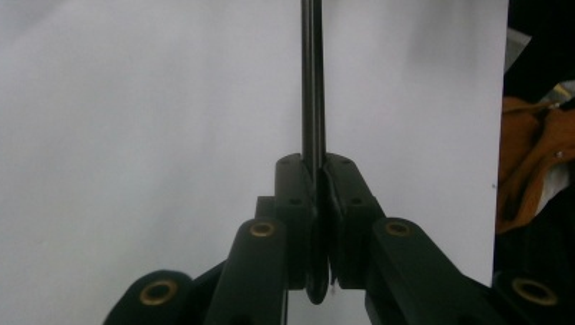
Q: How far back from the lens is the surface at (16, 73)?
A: Estimated at 16.3 centimetres.
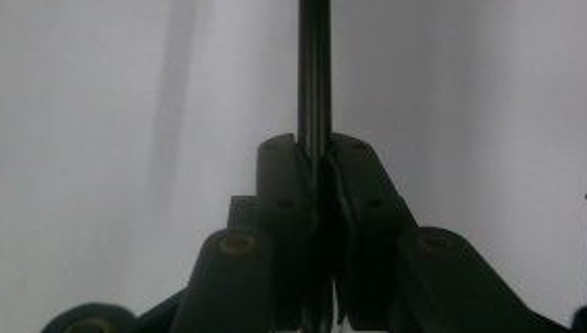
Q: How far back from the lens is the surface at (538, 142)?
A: Estimated at 17.5 centimetres.
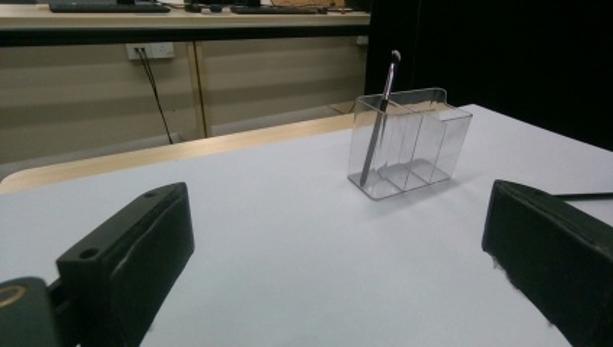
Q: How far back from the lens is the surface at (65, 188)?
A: Estimated at 34.0 centimetres.
